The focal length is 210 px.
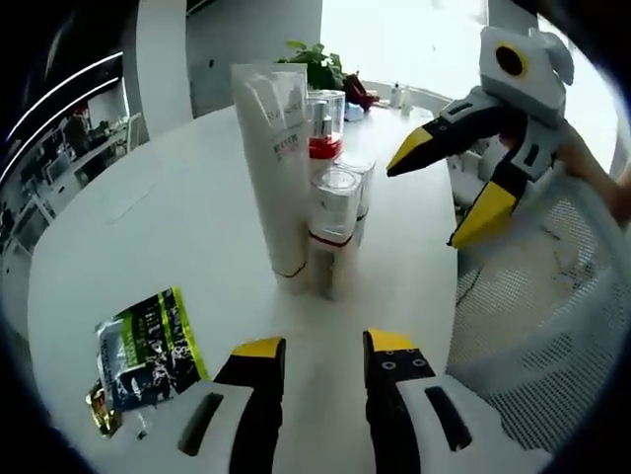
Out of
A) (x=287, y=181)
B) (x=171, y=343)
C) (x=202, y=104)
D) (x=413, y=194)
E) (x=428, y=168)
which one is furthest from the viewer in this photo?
(x=202, y=104)

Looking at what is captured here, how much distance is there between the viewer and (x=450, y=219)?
0.295 m

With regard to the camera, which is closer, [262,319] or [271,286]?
[262,319]

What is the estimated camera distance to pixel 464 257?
23.3 centimetres

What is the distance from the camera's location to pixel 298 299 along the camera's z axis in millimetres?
197

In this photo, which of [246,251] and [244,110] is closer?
[244,110]

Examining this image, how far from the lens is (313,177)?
0.417ft

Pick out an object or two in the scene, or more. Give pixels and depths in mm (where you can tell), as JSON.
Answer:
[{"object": "green sachet", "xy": [149, 351]}, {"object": "upright tube", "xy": [274, 168], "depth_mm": 106}]

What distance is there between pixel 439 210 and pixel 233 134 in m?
0.602

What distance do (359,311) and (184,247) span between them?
0.231 m

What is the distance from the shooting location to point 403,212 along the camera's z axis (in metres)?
0.299

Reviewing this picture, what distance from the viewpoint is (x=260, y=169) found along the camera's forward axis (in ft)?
0.342

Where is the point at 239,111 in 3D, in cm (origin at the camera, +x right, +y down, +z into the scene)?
(-3.7, -5.8, 7.8)

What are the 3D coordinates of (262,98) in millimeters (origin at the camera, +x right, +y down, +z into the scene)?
(-27, -64, 79)

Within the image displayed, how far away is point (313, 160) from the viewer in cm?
14.5

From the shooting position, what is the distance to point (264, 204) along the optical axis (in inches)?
4.87

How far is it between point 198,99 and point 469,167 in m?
3.628

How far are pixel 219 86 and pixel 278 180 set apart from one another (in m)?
3.281
